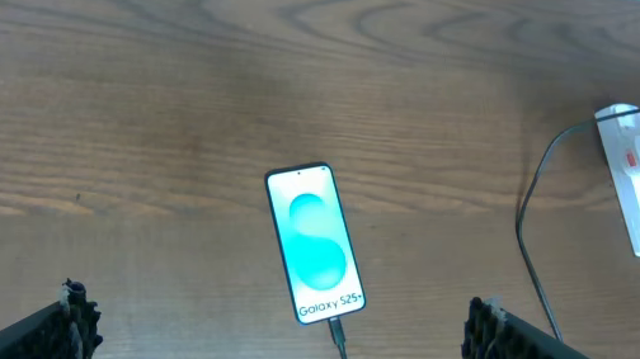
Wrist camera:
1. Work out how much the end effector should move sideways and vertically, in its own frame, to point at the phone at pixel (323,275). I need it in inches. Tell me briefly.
Move 1.6 inches to the right and 7.8 inches down.
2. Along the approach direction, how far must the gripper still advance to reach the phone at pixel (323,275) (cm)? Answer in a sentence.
The remaining forward travel before the fingers are even with the phone at pixel (323,275) is 26.3 centimeters.
